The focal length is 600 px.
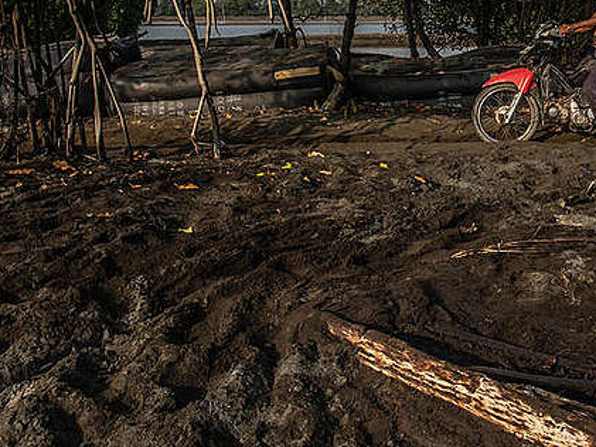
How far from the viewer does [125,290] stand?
10.6ft

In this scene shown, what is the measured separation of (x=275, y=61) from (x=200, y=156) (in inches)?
91.2

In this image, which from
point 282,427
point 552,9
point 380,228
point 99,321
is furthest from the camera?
point 552,9

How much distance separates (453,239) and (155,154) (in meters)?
3.24

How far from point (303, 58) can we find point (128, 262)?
4.64 m

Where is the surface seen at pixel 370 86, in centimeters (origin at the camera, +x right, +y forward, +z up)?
(97, 770, 180)

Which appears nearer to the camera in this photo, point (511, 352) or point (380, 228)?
point (511, 352)

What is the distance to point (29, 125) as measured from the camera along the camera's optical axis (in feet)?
21.1

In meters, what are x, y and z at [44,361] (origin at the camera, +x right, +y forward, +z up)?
(-0.90, 2.66, -0.50)

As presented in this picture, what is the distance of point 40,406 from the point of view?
2.37 metres

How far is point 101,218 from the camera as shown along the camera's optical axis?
4.13 metres

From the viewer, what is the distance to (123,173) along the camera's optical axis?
16.9 ft

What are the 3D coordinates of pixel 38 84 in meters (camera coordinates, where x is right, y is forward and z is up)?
(-2.13, 5.73, 1.25)

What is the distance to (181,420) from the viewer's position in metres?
2.21

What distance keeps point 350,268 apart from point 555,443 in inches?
65.8

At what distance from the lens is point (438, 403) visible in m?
2.08

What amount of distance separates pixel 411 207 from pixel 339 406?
85.1 inches

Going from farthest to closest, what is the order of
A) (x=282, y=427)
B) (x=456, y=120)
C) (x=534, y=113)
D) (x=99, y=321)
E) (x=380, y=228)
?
(x=456, y=120) → (x=534, y=113) → (x=380, y=228) → (x=99, y=321) → (x=282, y=427)

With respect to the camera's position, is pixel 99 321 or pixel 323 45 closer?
pixel 99 321

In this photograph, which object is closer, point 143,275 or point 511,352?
point 511,352

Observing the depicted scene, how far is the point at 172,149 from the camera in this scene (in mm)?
6088

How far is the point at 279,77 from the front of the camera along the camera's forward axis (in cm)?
733

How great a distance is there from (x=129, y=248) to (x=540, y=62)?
4483 mm
